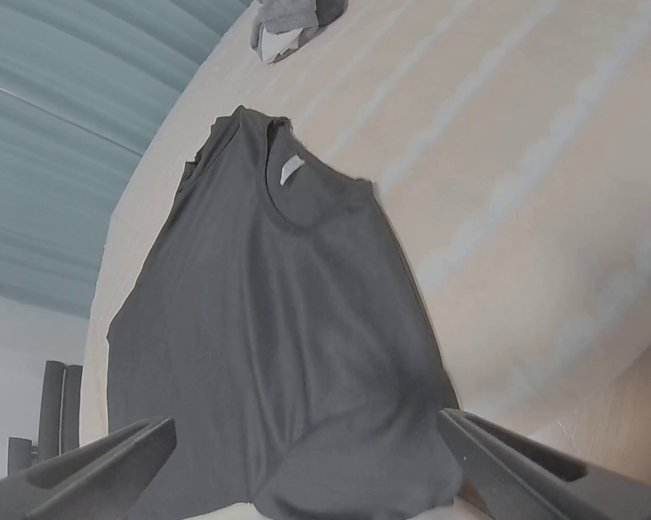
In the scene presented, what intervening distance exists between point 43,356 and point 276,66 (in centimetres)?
261.9

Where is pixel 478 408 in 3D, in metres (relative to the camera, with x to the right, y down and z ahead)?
(0.077, 0.072, 0.125)

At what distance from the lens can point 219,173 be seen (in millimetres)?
385

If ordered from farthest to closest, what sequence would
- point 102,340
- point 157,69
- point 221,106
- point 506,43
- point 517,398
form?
point 157,69 > point 102,340 > point 221,106 > point 506,43 > point 517,398

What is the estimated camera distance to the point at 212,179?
1.295 feet

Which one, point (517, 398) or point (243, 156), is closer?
point (517, 398)

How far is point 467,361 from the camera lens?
133 mm

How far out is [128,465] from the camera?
5.6 centimetres

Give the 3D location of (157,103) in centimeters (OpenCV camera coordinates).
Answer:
(-88.0, -85.6, 128.7)

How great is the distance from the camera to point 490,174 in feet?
0.503

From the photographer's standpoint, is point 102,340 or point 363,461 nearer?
point 363,461

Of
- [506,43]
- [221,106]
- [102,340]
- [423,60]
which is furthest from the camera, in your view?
[102,340]

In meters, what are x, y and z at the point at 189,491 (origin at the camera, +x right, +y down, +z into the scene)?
(-0.135, 0.237, 0.222)

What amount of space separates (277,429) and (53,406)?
2.391m

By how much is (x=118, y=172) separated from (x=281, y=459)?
6.139ft

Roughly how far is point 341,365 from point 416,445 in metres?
0.064

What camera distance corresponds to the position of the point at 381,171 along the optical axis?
20.8cm

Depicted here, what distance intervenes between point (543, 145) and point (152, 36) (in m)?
1.686

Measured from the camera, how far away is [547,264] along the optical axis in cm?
12.2

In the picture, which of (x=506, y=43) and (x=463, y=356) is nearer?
(x=463, y=356)

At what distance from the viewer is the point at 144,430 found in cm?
6.9

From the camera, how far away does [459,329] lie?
14.1 cm

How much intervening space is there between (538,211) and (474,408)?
0.341 feet
